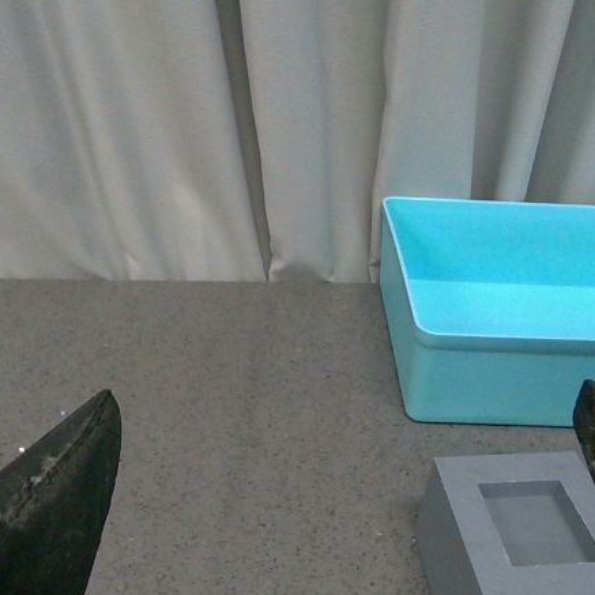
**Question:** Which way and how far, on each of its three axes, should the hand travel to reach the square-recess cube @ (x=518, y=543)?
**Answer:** The square-recess cube @ (x=518, y=543) is 11.4 cm right, 19.2 cm down and 10.9 cm forward.

